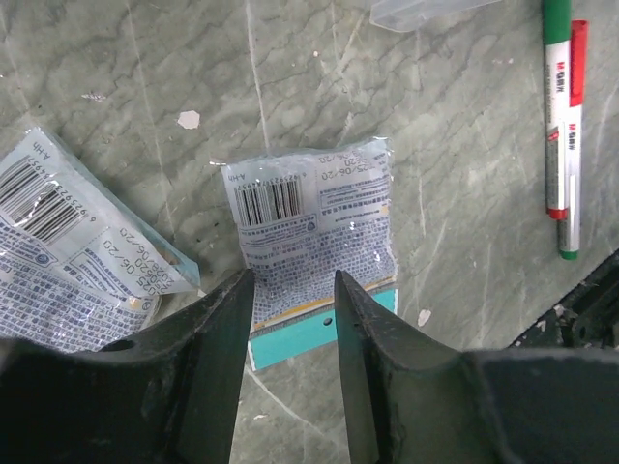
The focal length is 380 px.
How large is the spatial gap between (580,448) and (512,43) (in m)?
0.208

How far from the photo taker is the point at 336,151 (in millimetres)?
157

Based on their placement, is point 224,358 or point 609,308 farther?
point 609,308

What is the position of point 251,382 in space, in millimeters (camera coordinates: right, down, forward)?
(-26, 69, 177)

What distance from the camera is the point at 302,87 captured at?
148mm

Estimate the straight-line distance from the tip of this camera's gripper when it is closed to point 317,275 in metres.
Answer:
0.018

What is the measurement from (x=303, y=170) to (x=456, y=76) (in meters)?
0.091

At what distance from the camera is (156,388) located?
5.3cm

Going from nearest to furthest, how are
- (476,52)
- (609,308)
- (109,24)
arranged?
(109,24)
(476,52)
(609,308)

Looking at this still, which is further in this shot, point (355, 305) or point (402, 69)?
point (402, 69)

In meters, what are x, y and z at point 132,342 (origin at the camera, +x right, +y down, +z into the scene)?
(-0.036, 0.022, 0.077)

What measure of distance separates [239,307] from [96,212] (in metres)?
0.054

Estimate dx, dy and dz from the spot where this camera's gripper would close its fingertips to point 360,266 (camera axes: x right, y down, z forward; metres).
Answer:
(0.023, -0.004, 0.025)

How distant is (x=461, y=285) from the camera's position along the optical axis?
21.9 centimetres

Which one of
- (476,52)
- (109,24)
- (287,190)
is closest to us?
(109,24)

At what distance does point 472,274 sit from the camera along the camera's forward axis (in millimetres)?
220

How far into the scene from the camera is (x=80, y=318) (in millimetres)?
123

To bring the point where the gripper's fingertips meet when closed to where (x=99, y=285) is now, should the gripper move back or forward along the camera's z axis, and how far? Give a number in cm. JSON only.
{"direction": "back", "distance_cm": 2.7}

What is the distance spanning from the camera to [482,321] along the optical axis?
23.7 cm

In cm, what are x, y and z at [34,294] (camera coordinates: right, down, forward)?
(-8.5, 1.9, 11.6)

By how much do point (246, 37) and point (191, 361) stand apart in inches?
4.51

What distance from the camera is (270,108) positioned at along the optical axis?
0.145m

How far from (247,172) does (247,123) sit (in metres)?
0.019

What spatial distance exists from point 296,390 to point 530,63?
20.6 centimetres

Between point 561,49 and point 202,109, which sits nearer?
point 202,109

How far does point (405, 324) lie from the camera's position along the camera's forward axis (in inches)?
3.65

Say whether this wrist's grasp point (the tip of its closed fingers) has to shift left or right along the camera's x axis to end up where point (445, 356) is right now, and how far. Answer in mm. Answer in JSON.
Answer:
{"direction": "right", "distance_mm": 24}
